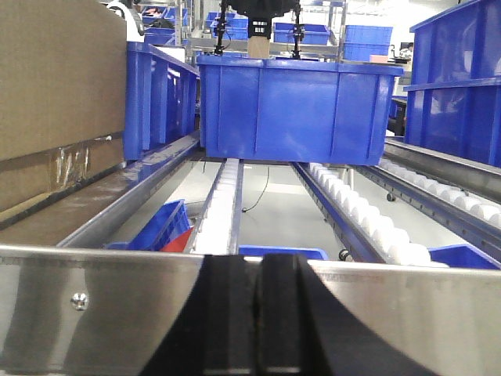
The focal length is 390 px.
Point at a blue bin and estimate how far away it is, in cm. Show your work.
Position in the image: (294, 110)
Opposite edges: (201, 103), (387, 114)
Size in pixels = sqrt((387 - 201)^2 + (114 - 103)^2) = 186 px
Physical size ≈ 32.5 cm
Distance from the camera = focal length * physical size / size in pixels = 390 * 32.5 / 186 = 68.1 cm
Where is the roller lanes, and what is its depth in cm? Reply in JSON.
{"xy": [360, 215], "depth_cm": 39.5}
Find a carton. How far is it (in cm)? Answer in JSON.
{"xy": [55, 93], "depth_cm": 34.0}
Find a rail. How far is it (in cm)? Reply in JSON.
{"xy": [102, 313], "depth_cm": 20.6}
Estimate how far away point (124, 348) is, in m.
0.20
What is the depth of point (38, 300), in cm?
20.6
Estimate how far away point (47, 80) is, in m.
0.33
